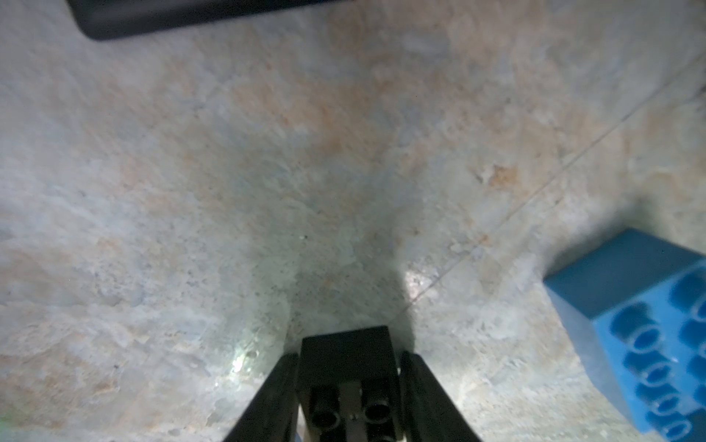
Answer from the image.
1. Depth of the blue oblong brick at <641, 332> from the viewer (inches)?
2.6 in.
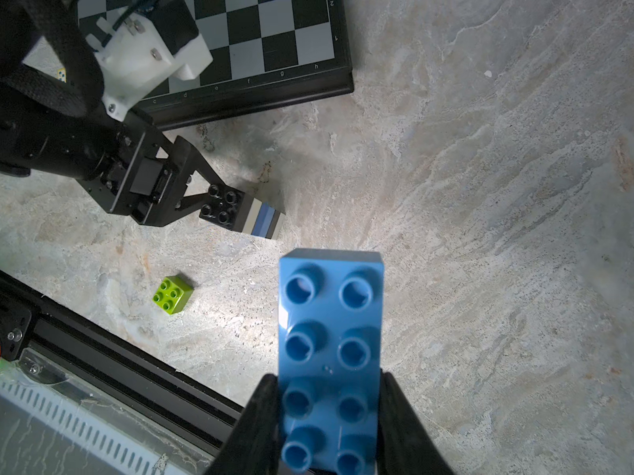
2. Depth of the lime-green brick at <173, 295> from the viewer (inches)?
12.9 in.
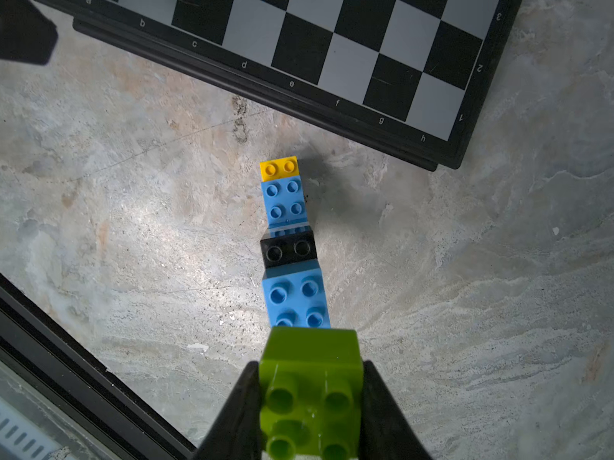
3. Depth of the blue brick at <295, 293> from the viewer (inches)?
5.8 in.
